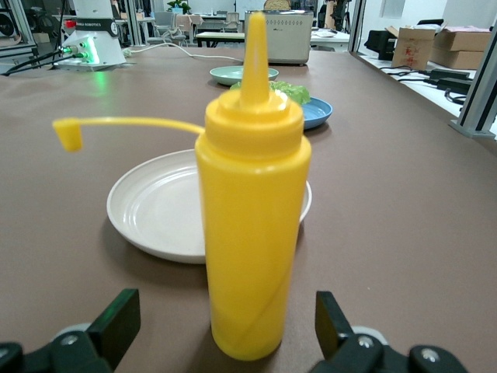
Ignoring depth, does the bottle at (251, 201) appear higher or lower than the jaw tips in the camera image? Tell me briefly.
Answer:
The bottle at (251, 201) is higher in the camera image.
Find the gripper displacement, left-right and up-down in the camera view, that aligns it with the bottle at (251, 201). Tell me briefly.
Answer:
Needs 1.1 centimetres right and 6.1 centimetres up to point at the bottle at (251, 201).
